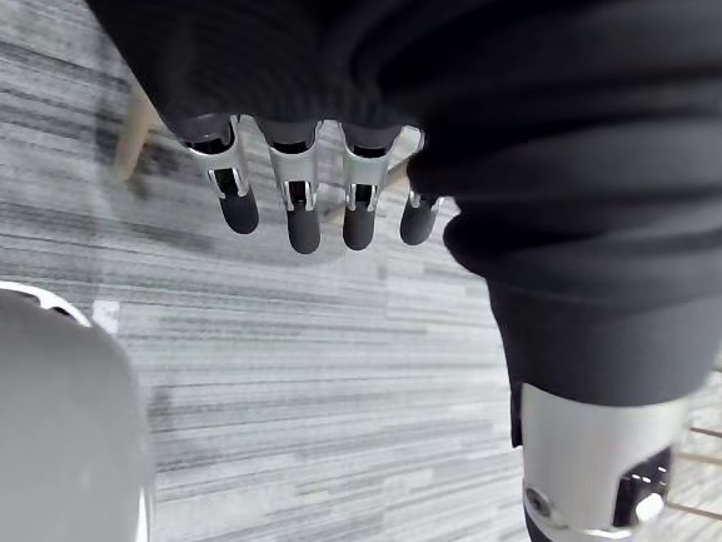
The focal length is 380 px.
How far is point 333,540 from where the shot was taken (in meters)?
0.657

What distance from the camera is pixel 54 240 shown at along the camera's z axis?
1.685 ft

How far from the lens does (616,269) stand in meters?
0.069

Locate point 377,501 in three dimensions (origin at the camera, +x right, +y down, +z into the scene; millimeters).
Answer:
(31, 452, 715)

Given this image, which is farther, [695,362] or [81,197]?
[81,197]

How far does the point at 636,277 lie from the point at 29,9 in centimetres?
76.0

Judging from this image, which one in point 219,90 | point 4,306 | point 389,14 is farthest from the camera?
point 4,306

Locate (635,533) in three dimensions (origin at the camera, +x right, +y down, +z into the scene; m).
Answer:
(0.082, 0.078, 0.104)

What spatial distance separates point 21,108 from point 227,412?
1.609 feet

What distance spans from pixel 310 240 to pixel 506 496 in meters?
0.977

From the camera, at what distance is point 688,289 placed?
6.9cm

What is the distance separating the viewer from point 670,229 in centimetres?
6.6

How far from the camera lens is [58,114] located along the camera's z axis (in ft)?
1.752

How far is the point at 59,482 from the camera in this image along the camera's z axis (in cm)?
10.5

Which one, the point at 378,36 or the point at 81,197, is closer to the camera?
the point at 378,36

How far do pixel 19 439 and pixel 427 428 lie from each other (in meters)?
0.796

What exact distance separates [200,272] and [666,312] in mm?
619

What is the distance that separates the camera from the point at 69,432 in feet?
0.379

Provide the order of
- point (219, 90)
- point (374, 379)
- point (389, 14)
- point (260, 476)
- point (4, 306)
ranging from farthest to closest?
point (374, 379), point (260, 476), point (4, 306), point (219, 90), point (389, 14)

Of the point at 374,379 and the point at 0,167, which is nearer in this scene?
the point at 0,167

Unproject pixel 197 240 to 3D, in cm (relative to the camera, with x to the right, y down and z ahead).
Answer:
(-25.7, -4.6, 61.2)

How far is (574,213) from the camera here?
0.227 feet

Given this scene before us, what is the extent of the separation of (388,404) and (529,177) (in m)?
0.751
